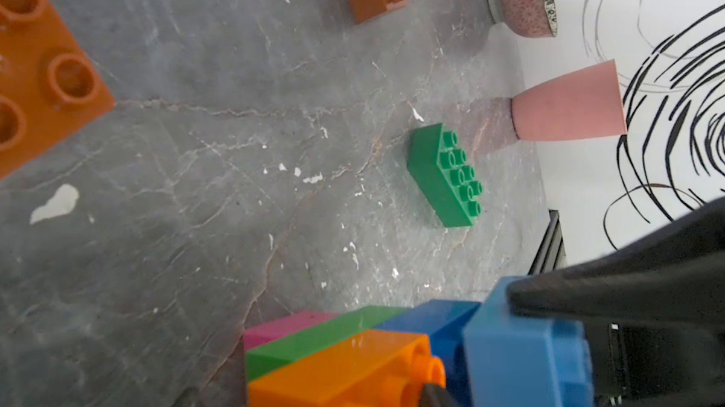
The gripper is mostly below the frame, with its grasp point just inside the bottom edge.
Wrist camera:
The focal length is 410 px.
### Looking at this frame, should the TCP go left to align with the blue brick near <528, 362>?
No

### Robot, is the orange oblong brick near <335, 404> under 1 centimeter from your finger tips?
No

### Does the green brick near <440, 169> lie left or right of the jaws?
right

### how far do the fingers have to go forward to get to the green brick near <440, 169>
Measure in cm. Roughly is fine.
15

